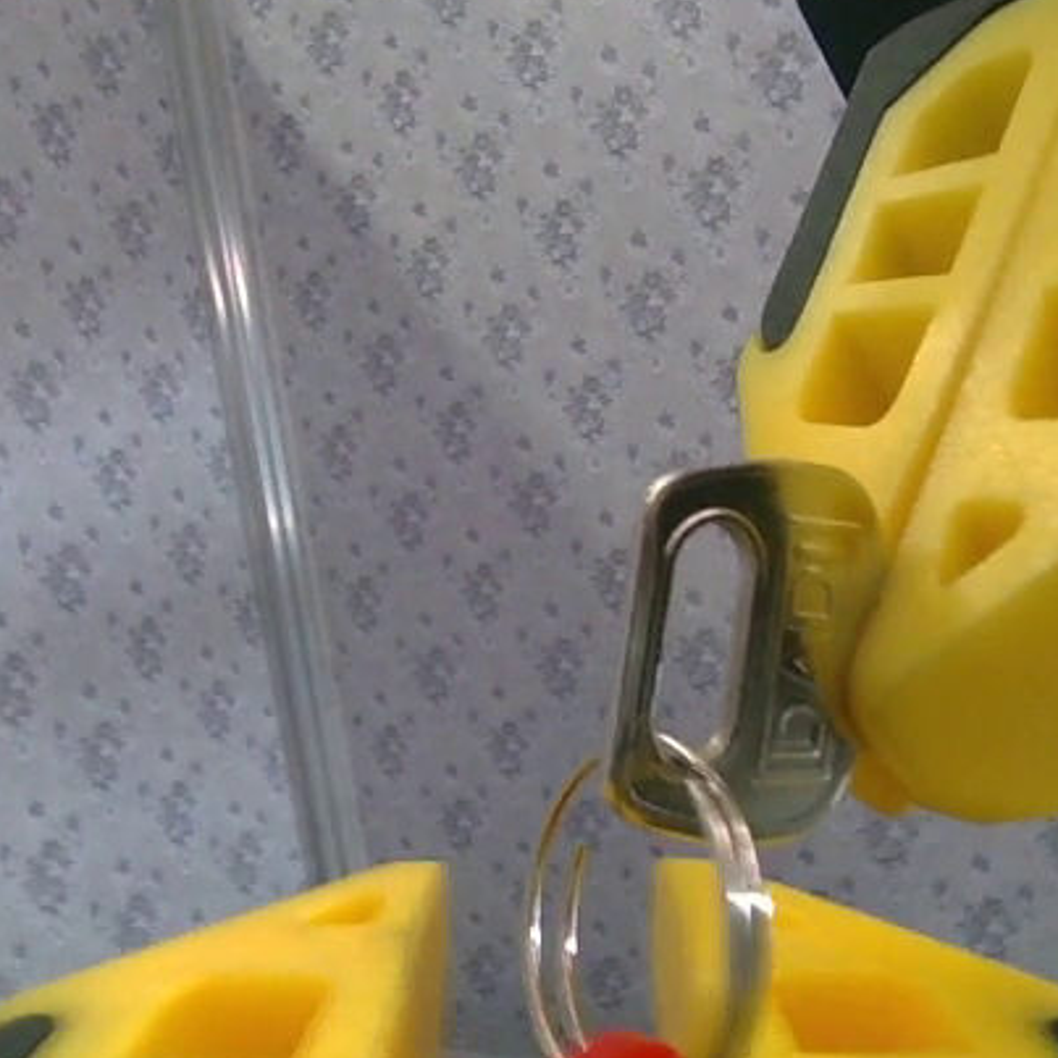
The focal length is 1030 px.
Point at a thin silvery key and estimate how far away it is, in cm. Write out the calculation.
Pixel: (796, 521)
Opposite edges: (728, 785), (774, 463)
Span in the image = √((774 − 728)² + (785 − 463)²) = 325 px
Real span ≈ 2.1 cm
Distance = focal length × real span ÷ span in the image = 1030 × 2.1 ÷ 325 = 6.7 cm
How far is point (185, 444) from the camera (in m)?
0.84
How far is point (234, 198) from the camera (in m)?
0.87
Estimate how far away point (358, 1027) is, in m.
0.06
